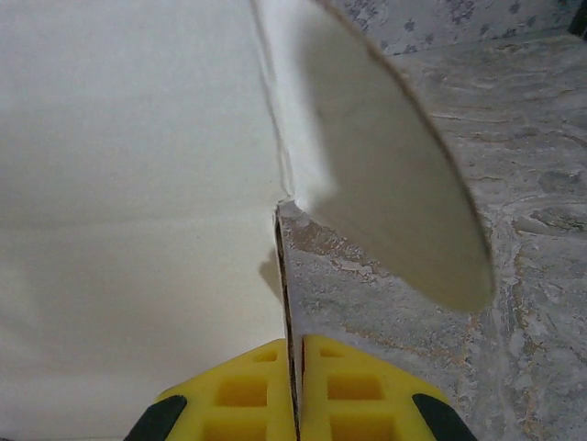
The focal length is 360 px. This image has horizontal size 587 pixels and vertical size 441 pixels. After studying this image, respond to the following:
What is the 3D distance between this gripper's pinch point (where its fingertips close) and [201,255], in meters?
0.08

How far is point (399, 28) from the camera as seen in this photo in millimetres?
399

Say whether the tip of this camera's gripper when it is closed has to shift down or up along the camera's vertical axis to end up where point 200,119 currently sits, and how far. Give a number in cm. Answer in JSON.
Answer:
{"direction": "up", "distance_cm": 7.8}

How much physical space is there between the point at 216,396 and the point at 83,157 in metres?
0.13

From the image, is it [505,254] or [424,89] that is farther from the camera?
[424,89]

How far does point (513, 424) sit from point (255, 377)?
7.63 inches

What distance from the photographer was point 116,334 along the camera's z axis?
161mm

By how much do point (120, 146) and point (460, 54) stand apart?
373 millimetres

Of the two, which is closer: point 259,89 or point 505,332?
point 259,89

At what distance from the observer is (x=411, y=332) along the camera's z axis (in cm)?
22.8

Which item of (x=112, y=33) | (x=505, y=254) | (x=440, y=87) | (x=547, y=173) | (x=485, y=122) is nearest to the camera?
(x=112, y=33)

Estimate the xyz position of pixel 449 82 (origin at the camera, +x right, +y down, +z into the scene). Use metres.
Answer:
(0.157, -0.140, 0.359)

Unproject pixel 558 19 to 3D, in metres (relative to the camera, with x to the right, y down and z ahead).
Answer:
(0.289, -0.220, 0.390)

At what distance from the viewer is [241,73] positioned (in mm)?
145

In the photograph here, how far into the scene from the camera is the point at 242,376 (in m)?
0.07

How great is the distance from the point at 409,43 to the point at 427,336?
34.0 centimetres

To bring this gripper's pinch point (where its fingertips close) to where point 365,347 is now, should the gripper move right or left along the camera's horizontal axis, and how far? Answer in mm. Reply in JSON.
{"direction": "right", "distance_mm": 44}

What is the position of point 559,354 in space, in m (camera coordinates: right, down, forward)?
(0.157, 0.079, 0.210)

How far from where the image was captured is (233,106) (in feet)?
0.49

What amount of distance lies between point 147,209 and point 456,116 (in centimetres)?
29.2

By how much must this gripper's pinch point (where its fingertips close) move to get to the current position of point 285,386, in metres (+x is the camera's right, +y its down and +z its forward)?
(-0.003, -0.004, -0.026)

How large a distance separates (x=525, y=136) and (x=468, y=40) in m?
0.17

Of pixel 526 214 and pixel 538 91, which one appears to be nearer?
pixel 526 214

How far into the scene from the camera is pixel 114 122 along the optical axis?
0.15 m

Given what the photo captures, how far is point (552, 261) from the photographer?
0.24 m

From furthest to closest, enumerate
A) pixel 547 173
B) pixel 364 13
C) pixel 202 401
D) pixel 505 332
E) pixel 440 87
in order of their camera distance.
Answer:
pixel 364 13 > pixel 440 87 > pixel 547 173 > pixel 505 332 > pixel 202 401

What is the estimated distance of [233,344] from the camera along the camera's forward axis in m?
0.16
